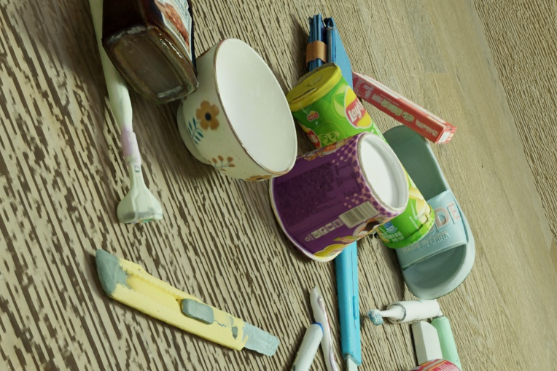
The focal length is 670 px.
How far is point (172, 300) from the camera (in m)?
0.461
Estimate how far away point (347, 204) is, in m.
0.594
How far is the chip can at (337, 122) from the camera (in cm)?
74.5
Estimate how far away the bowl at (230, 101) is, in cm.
53.4
